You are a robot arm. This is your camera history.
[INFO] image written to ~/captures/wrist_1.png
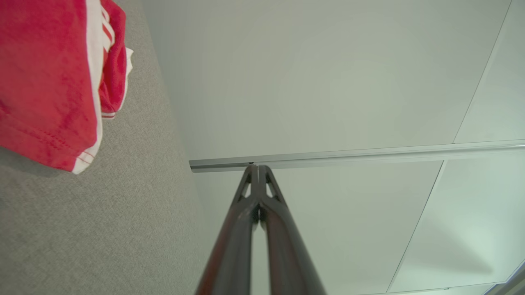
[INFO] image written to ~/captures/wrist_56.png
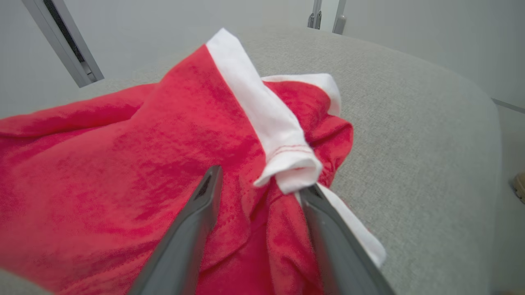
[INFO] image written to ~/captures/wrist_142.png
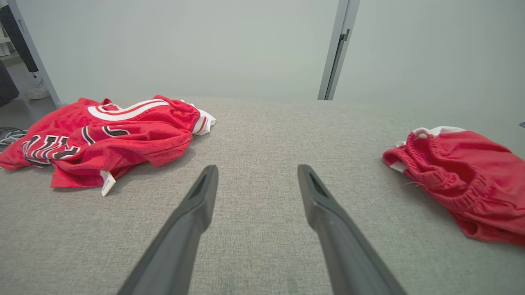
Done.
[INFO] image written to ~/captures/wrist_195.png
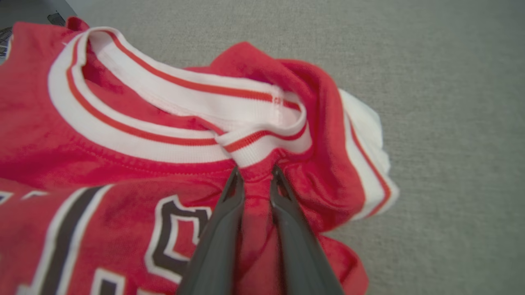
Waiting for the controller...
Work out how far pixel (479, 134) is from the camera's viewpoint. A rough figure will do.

9 centimeters

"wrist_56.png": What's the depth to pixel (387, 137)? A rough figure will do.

18 centimeters

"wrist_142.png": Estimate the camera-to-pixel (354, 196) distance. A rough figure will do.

21 centimeters

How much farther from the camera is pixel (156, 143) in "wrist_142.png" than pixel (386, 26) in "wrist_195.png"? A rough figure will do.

8 centimeters

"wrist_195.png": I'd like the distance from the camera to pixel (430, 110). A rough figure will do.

10 centimeters

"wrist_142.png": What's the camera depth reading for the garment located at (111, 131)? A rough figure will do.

22 centimeters

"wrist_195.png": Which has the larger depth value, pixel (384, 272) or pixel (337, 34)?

pixel (337, 34)

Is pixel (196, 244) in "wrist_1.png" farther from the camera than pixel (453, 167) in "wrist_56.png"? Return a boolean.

true

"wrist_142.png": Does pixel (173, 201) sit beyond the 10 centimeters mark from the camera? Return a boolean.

true

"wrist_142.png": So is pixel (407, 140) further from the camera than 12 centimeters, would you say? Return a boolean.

true

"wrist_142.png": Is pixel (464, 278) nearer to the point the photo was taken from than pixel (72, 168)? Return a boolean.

true

